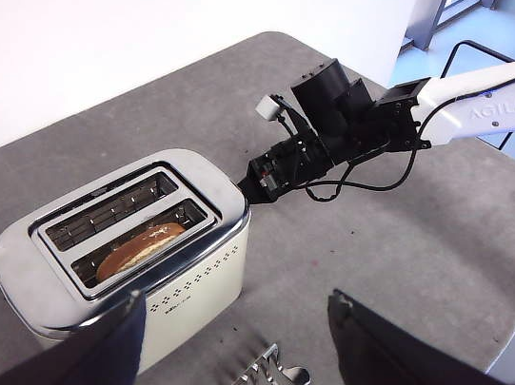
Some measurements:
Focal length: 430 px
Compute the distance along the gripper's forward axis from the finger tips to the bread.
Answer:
273 mm
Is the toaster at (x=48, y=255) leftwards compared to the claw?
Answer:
yes
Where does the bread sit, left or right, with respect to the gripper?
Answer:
left
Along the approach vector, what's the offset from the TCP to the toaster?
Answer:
261 mm
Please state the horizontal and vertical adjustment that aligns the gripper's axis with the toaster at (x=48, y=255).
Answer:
left: 182 mm, down: 107 mm
